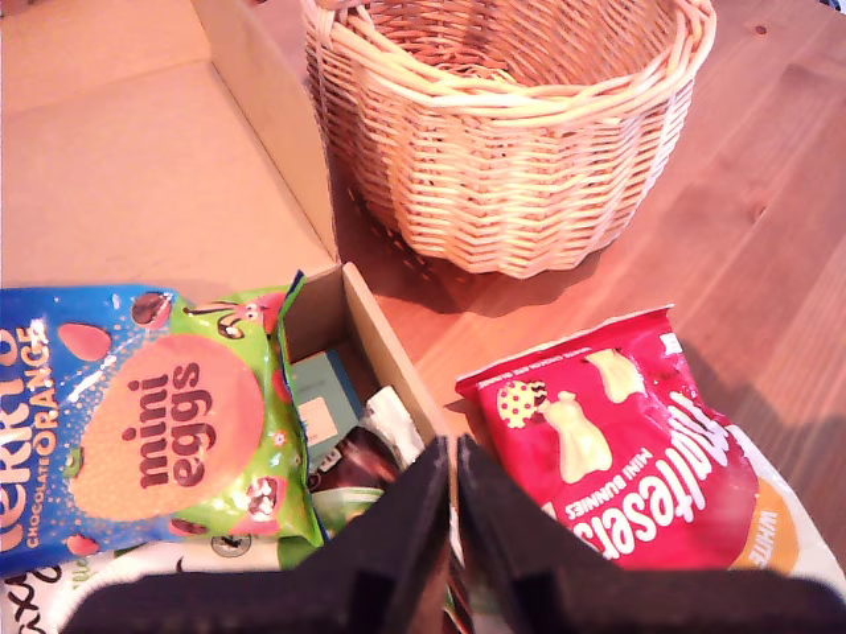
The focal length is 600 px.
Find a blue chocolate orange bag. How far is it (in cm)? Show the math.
Position in the image: (40, 383)
Opposite edges: (142, 285), (162, 541)
Apparent size = √((162 − 142)² + (541 − 285)²) = 257 px
Actual size ≈ 9.1 cm
Distance from the camera = focal length × actual size ÷ apparent size = 600 × 9.1 ÷ 257 = 21.2 cm
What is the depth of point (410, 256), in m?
0.341
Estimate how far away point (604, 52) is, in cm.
34.9
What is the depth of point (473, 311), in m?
0.327
